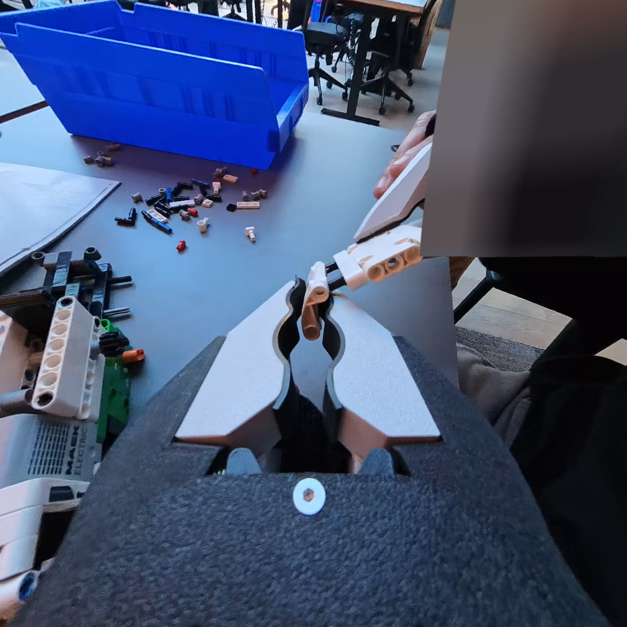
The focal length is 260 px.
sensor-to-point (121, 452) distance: 2.4 in
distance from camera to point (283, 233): 10.7 in
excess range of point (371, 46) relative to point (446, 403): 98.6 in
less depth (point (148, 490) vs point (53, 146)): point (148, 490)
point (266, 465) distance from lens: 5.6 in
